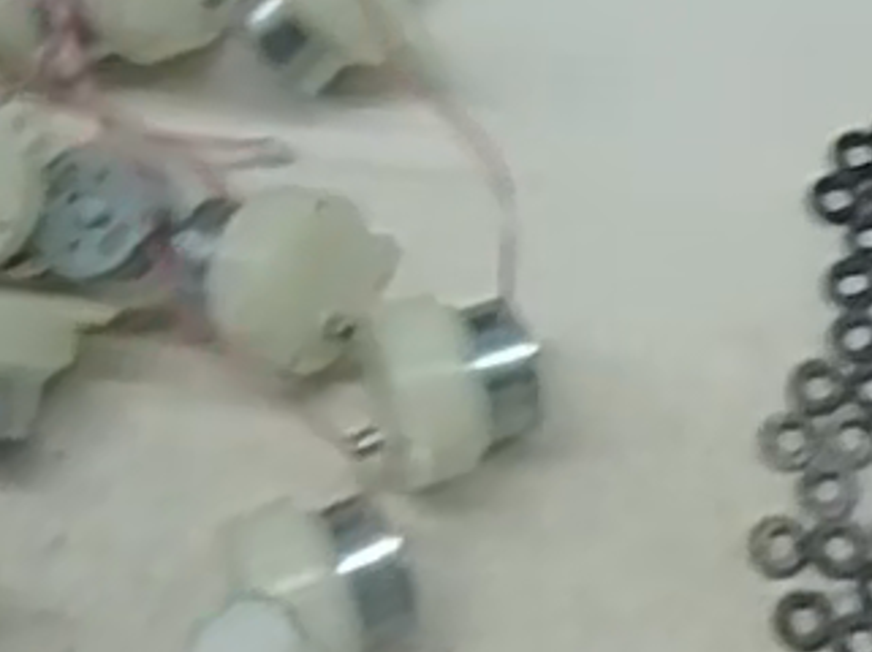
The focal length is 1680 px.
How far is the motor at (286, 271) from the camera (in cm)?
30.2
